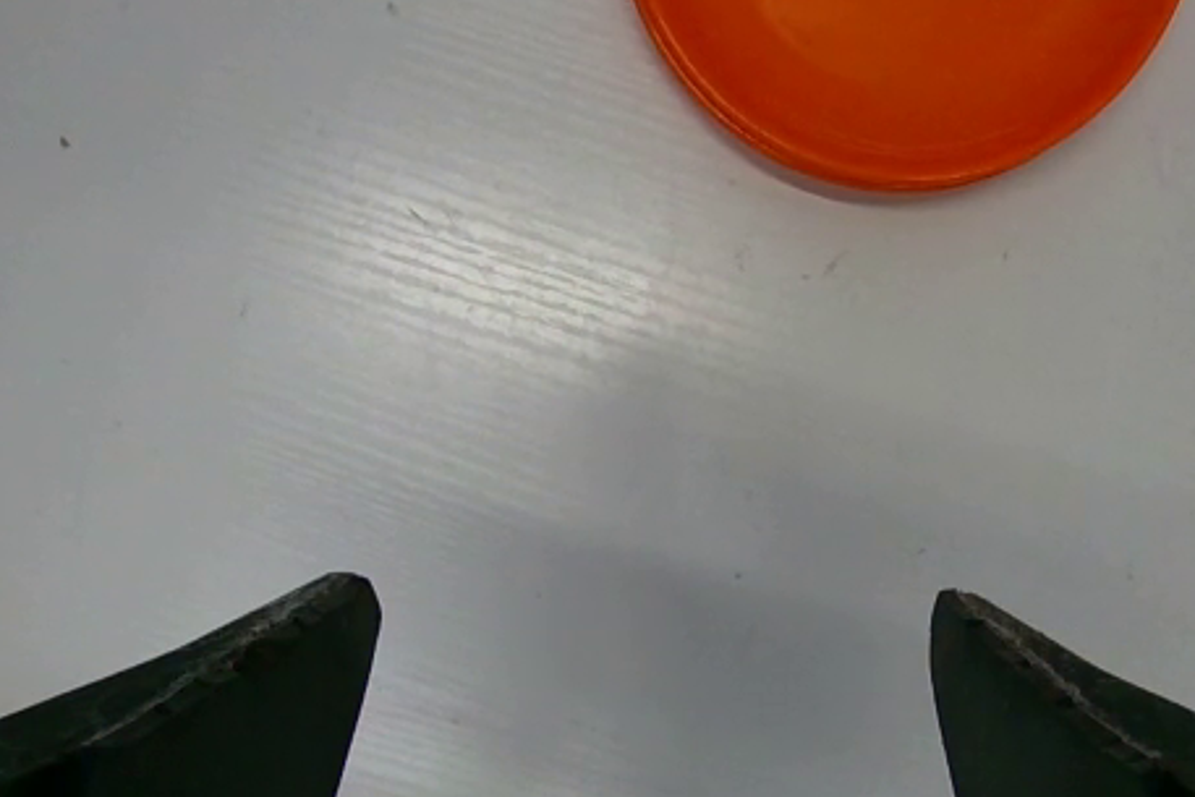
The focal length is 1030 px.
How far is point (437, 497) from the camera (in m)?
0.293
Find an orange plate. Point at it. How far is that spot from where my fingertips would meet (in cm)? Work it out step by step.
Where the fingertips would meet: pixel (645, 608), depth ≈ 14.9 cm
Orange plate: pixel (911, 1), depth ≈ 27.9 cm
Ahead = object depth - fingertip depth = 27.9 - 14.9 = 13.0 cm
Right of the fingertips ≈ 6.7 cm
Down from the fingertips ≈ -15.1 cm
Distance = sqrt(ahead^2 + right^2 + down^2) = sqrt(13.0^2 + 6.7^2 + (-15.1)^2) = 21.0 cm
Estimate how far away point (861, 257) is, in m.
0.291
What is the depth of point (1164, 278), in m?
0.296
